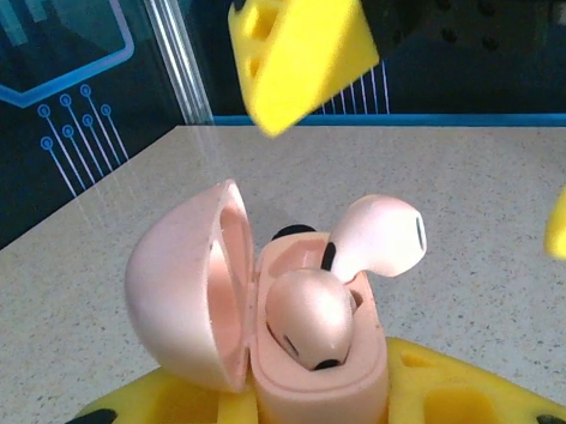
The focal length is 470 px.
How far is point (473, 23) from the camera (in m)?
0.160
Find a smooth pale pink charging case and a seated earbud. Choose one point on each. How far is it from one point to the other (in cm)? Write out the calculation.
Smooth pale pink charging case: at (197, 285), depth ≈ 5.9 cm
Seated earbud: at (309, 306), depth ≈ 6.5 cm
Difference in the image plane ≈ 1.5 cm
Depth difference = 6.5 − 5.9 = 0.6 cm
Total distance = √(difference in the image plane² + depth difference²) = √(1.5² + 0.6²) = 1.6 cm
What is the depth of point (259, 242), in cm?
48.7
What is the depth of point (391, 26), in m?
0.174
